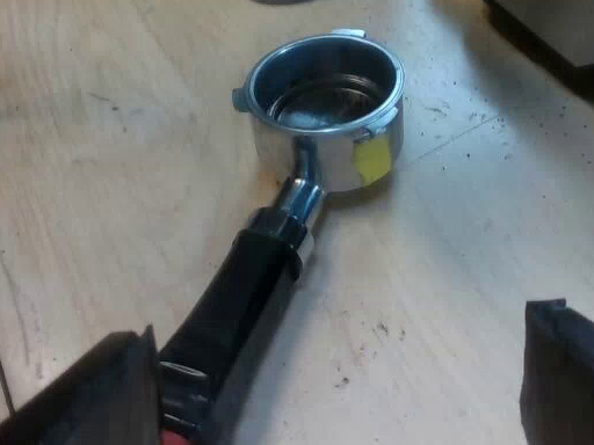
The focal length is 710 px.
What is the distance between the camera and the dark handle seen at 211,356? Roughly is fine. 21 centimetres or so.
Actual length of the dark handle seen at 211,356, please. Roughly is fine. 7 centimetres or so.
